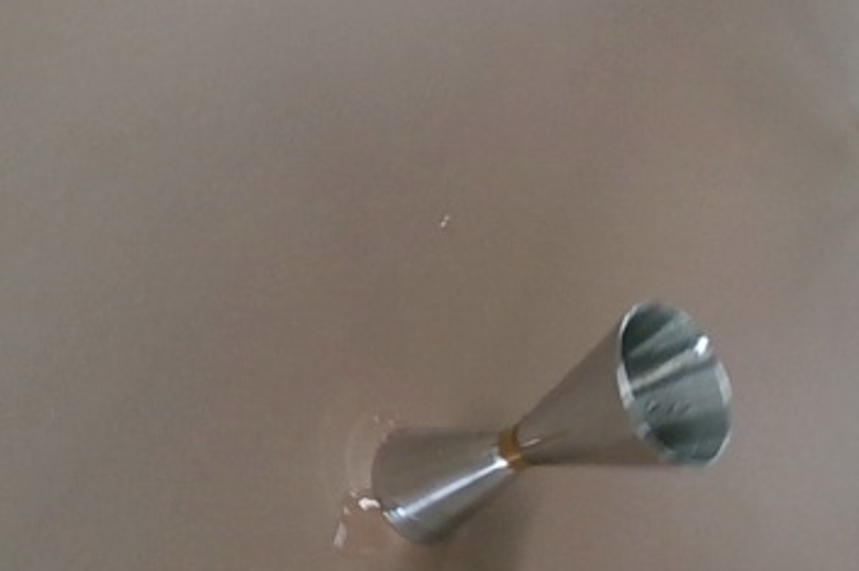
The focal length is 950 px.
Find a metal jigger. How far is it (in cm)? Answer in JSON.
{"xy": [650, 394], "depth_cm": 27.5}
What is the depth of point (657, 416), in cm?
27.4
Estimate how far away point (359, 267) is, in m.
0.349
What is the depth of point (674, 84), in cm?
58.0
